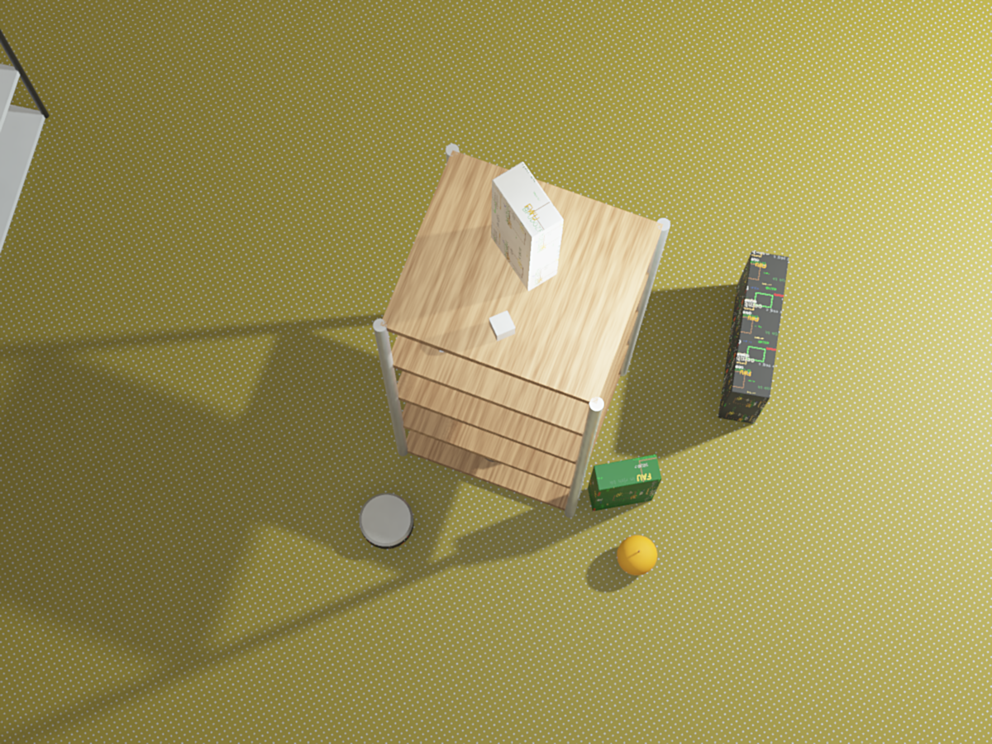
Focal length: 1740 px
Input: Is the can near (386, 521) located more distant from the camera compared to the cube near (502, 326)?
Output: yes
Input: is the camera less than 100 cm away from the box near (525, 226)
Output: no
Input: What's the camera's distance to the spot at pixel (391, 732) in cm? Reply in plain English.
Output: That's 266 cm.
